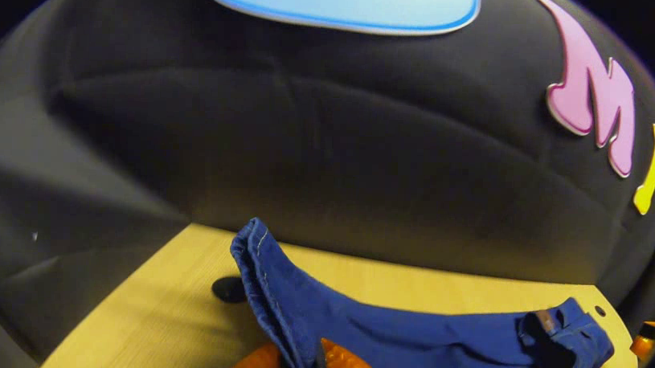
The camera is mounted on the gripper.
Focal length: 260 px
> Find the real distance, not the image one, between pixel (352,255) and pixel (465,204).
roughly 19.4 cm
> What is the depth separation between pixel (153,347) and pixel (465,204), the farther of the two?
Depth difference is 15.3 cm.
> What is the distance between the camera and pixel (293,181)?
Roughly 31.0 cm from the viewpoint.
> farther from camera: pixel (335,245) or pixel (509,166)?
I think pixel (335,245).
